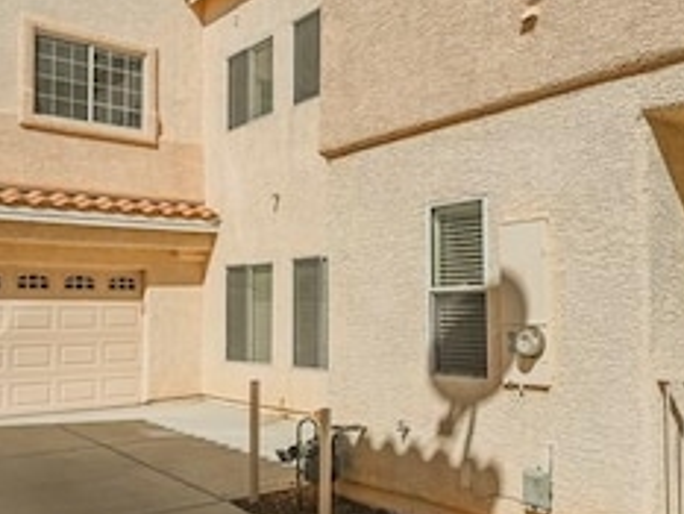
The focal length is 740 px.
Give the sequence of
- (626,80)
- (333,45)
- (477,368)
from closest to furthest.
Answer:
(626,80) → (477,368) → (333,45)

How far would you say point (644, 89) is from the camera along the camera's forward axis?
4693mm

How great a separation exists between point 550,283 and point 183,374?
1075 cm

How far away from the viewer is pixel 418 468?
6.35m

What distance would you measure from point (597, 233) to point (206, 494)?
4912 millimetres

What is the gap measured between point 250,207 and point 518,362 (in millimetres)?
8861

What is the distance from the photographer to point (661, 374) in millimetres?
4565

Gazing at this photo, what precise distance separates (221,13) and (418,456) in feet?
36.2

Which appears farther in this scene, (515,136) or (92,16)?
(92,16)

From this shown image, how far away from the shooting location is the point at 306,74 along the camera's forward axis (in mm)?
12160

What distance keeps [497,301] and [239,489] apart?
380 cm

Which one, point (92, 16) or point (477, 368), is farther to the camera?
point (92, 16)

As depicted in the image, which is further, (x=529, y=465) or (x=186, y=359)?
(x=186, y=359)

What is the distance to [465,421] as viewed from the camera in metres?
5.93

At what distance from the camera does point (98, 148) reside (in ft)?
48.5

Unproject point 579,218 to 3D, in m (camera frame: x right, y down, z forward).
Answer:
(1.73, -0.27, 5.06)

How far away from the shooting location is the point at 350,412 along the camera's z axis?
721 cm

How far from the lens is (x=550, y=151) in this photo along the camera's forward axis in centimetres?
532

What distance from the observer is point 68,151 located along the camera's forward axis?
47.8ft

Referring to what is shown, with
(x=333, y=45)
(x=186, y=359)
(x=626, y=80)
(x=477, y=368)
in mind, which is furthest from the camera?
(x=186, y=359)

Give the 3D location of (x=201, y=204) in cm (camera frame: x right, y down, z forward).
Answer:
(-253, -99, 1538)

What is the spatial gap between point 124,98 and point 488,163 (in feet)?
35.6

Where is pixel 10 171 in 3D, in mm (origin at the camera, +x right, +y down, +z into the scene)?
(-5390, -1403, 14094)
